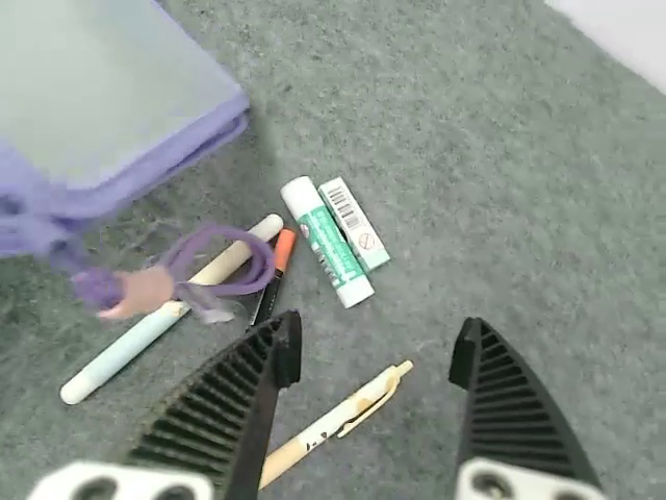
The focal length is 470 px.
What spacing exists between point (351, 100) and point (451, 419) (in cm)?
21.7

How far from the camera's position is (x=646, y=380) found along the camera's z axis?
314mm

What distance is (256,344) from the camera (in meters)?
0.117

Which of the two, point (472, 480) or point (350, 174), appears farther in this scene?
point (350, 174)

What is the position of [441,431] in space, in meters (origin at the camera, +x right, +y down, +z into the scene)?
(0.057, 0.104, 0.271)

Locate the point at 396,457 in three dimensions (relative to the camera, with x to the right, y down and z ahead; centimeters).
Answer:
(3.0, 11.5, 26.0)

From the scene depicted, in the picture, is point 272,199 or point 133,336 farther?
point 272,199

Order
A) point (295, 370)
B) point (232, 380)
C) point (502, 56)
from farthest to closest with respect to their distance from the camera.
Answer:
point (502, 56), point (295, 370), point (232, 380)

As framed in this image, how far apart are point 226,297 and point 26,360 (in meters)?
0.100

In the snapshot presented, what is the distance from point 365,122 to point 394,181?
0.047 m

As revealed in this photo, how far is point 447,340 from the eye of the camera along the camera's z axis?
289 millimetres

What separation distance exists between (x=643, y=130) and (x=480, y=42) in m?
0.155

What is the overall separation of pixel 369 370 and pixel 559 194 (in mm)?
195

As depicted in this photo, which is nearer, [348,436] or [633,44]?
[348,436]

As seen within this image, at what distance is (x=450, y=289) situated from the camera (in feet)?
0.984

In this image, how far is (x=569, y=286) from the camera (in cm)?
32.3

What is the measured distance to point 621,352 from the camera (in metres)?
0.316

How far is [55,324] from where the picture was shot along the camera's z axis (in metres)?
0.239

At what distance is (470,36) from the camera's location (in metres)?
0.374

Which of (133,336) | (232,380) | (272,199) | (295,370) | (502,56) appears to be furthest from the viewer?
(502,56)

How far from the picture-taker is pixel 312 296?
0.276 metres

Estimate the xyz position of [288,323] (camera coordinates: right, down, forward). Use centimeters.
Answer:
(-1.4, 1.9, 12.4)

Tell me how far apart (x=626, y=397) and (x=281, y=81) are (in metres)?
0.308
